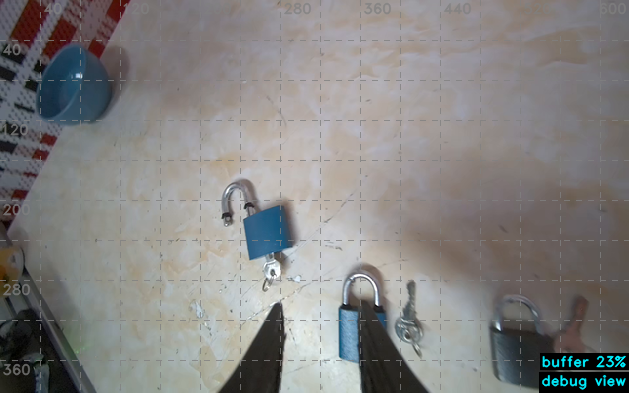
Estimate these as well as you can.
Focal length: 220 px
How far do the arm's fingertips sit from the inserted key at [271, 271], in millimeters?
roughly 125mm
